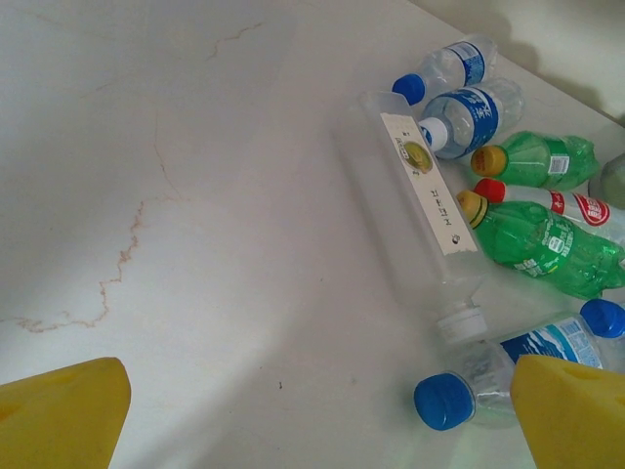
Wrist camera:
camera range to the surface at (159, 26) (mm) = 333
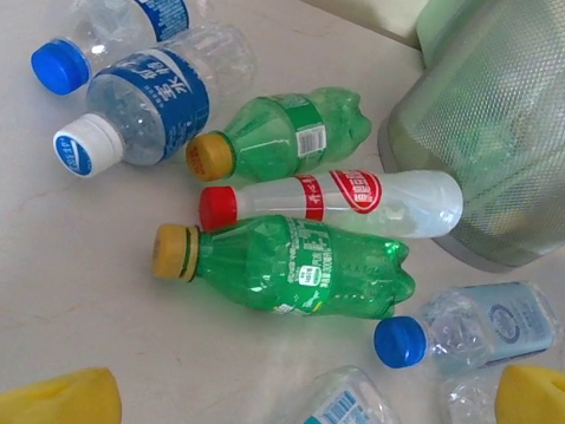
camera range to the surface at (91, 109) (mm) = 279
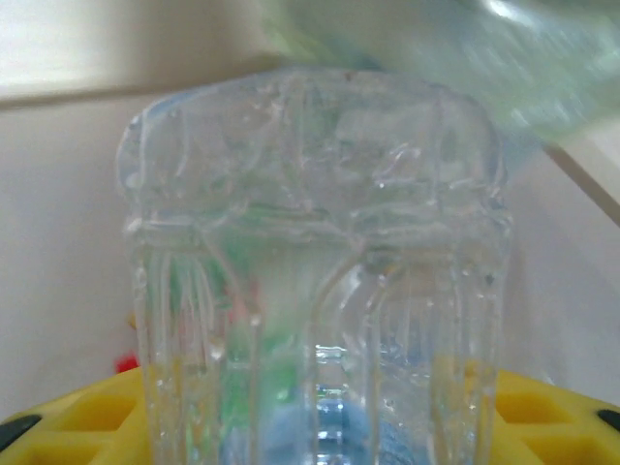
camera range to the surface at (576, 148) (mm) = 637
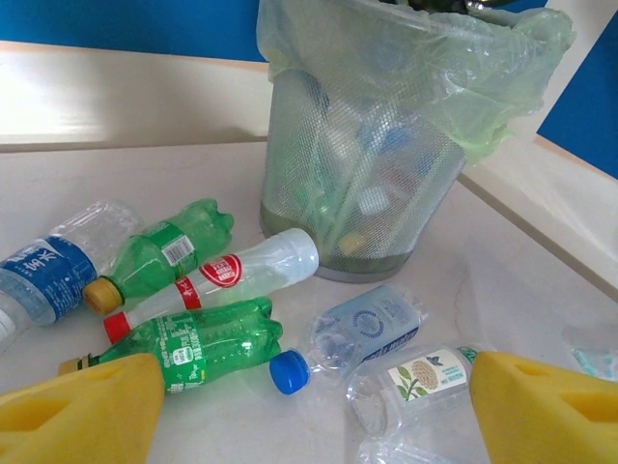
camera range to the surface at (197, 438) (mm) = 283
